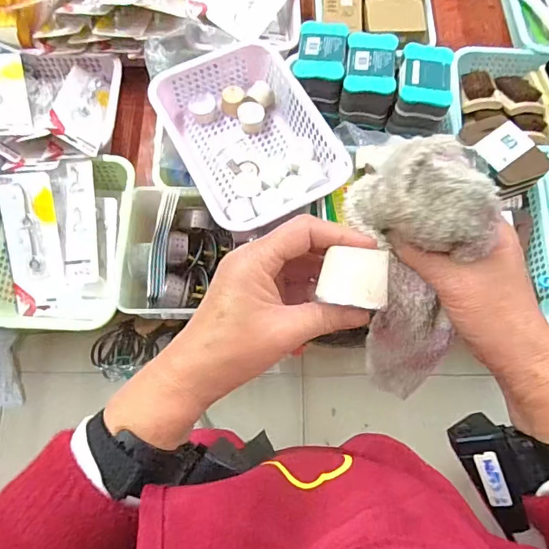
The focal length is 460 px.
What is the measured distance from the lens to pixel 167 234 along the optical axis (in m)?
0.731

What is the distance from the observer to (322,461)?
0.930ft

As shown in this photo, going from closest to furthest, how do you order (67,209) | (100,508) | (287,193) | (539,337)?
1. (100,508)
2. (539,337)
3. (287,193)
4. (67,209)

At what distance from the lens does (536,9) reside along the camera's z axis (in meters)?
0.929

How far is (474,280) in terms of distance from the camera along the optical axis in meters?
0.278

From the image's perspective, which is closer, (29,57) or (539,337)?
(539,337)

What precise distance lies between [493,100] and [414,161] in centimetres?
70.1

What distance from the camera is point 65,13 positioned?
0.827 m

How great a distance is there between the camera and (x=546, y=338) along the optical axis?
274 millimetres

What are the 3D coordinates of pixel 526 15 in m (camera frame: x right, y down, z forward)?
(0.511, -0.524, 0.936)

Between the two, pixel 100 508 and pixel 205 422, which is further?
pixel 205 422

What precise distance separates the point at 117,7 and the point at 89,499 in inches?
34.42

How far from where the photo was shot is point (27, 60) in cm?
90.1

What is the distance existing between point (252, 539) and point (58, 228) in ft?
2.298

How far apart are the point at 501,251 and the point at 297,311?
0.130m

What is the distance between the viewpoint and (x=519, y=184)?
731 millimetres

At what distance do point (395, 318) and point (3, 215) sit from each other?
0.713 metres

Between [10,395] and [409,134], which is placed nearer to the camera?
[409,134]

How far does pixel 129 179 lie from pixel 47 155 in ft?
0.475

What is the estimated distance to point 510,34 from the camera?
3.187 feet

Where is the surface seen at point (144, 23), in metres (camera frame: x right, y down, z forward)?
(-0.241, -0.468, 0.858)

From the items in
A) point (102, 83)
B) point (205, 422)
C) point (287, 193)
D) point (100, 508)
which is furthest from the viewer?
point (205, 422)

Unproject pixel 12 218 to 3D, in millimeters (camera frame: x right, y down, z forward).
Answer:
(-433, -92, 763)
